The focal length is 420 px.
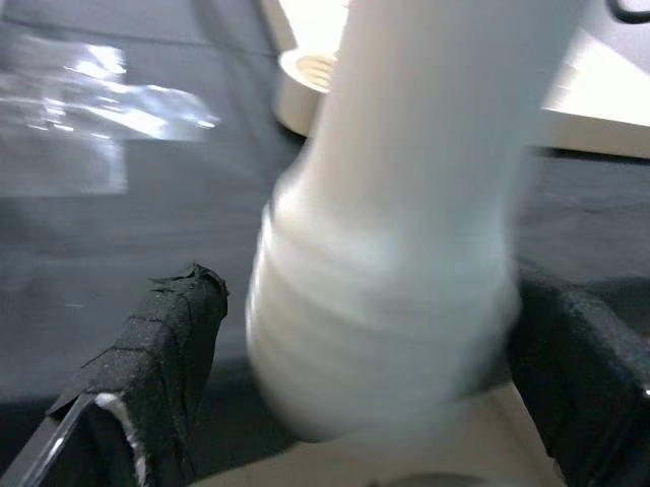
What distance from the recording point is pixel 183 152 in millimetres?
236

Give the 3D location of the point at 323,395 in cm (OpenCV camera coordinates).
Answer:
(0.0, 3.0, 7.7)

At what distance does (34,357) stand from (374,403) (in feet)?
0.408

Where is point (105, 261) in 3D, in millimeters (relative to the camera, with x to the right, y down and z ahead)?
(-93, 9, 173)

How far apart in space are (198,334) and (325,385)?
0.026m

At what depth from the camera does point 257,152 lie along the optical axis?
25.3cm

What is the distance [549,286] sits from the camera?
7.8 cm

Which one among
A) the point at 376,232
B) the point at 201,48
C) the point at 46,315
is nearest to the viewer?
the point at 376,232

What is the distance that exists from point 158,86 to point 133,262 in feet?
0.488

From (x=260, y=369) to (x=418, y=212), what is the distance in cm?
4.9

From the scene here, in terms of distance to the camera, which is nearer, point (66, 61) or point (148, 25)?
point (66, 61)

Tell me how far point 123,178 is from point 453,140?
7.69 inches

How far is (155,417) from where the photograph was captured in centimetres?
6.4

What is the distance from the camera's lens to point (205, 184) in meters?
0.225

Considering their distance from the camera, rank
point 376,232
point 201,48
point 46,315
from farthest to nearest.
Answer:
1. point 201,48
2. point 46,315
3. point 376,232

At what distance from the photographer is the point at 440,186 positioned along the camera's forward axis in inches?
2.44

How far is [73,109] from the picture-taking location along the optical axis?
23.4cm

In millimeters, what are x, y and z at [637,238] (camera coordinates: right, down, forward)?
(238, -1, 302)

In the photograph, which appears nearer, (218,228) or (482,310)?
(482,310)

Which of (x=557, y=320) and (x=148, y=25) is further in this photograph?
(x=148, y=25)

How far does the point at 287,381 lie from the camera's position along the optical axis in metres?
0.081

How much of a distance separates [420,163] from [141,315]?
0.177 ft

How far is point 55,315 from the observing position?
15.1 cm
